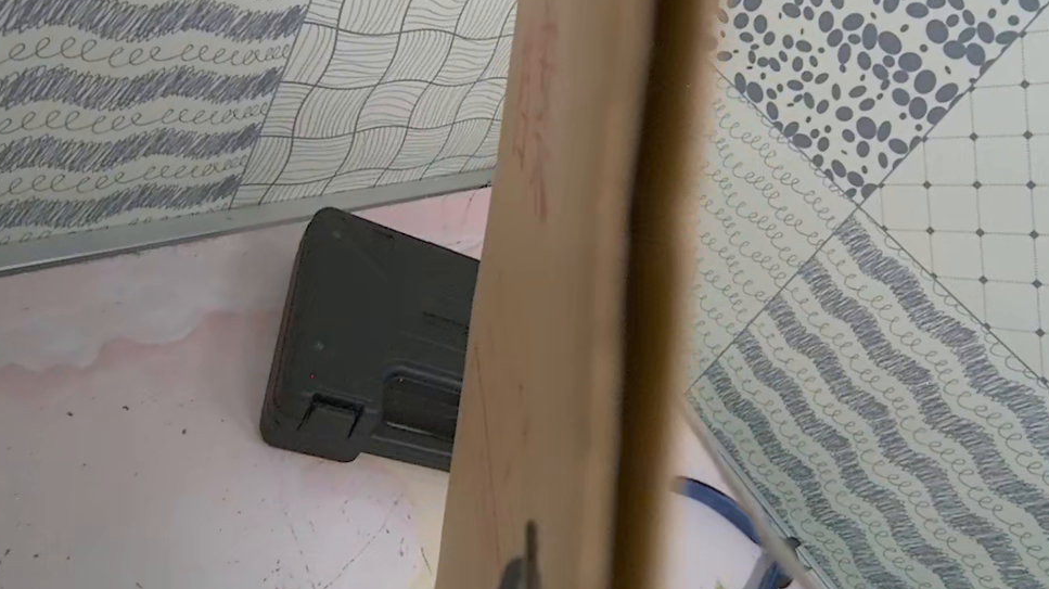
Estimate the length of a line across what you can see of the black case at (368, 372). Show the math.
Physical size ≈ 18.0 cm
Opposite edges: (351, 459), (398, 233)
Apparent size = √((398 − 351)² + (459 − 233)²) = 231 px
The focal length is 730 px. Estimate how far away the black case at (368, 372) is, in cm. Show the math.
Distance from the camera = focal length × physical size ÷ apparent size = 730 × 18.0 ÷ 231 = 56.9 cm
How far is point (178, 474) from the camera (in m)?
0.465
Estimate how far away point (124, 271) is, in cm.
54.6
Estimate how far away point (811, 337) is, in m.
0.770
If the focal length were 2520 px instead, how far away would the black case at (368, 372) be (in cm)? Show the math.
Distance from the camera = focal length × physical size ÷ apparent size = 2520 × 18.0 ÷ 231 = 196.4 cm
